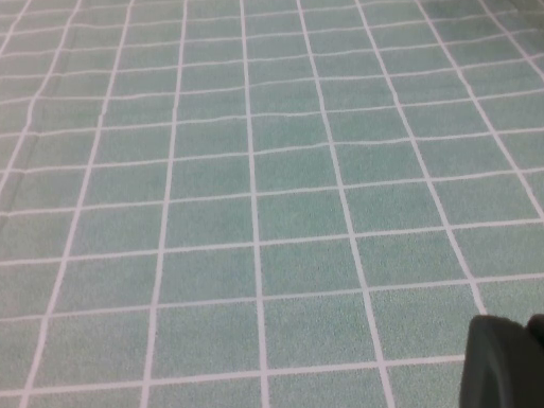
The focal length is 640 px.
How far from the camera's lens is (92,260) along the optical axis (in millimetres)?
333

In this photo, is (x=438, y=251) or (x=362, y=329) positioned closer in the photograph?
(x=362, y=329)

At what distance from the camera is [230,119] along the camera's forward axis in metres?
0.431

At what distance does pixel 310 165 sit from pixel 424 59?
0.498ft

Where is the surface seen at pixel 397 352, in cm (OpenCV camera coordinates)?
(5.4, 6.4, 27.5)

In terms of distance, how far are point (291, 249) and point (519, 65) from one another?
0.242m

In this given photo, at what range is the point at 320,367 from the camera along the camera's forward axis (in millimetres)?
272

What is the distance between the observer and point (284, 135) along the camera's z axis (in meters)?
0.412

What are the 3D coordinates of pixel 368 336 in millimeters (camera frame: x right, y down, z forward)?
(43, 59, 282)

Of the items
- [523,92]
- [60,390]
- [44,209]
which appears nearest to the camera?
[60,390]

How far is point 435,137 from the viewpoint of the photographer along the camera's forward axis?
0.398 meters

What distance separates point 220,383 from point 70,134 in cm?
23.1

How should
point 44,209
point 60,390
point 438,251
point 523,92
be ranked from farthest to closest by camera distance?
point 523,92, point 44,209, point 438,251, point 60,390

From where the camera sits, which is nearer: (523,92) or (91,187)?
(91,187)

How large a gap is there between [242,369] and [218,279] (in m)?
0.056

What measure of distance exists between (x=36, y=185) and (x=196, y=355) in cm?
17.0

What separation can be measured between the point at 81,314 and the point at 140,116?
0.178 metres

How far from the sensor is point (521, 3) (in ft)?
1.763

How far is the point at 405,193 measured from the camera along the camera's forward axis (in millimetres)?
358

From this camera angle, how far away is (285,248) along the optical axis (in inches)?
13.00

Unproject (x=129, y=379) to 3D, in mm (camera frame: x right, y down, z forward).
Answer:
(-61, 76, 273)

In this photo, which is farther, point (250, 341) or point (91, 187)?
point (91, 187)

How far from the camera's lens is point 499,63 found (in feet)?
1.523
